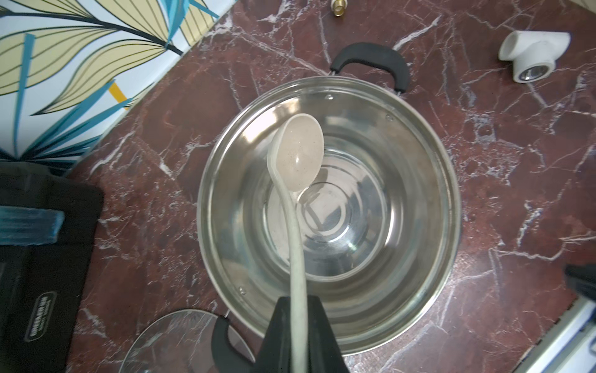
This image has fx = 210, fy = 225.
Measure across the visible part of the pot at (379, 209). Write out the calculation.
Actual size ≈ 26.0 cm
Edges: (200, 183), (458, 240)
Apparent size = √((458 - 200)² + (240 - 183)²) = 264 px
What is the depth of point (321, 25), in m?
0.39
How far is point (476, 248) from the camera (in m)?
0.28
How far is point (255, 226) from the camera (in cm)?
28.9
